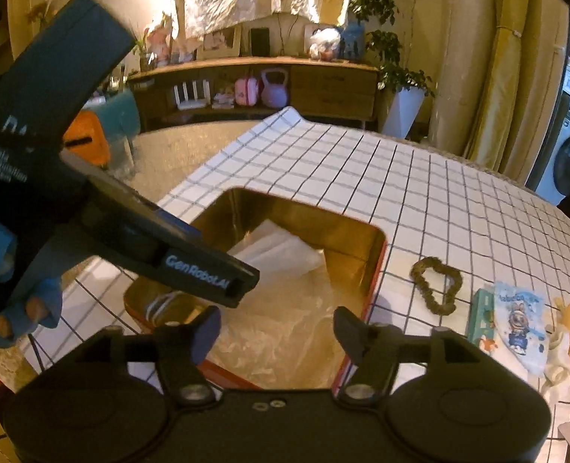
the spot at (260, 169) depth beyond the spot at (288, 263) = 0.181 metres
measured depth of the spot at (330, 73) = 1.286 metres
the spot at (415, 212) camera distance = 0.362 metres
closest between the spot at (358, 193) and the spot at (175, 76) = the spot at (358, 193)
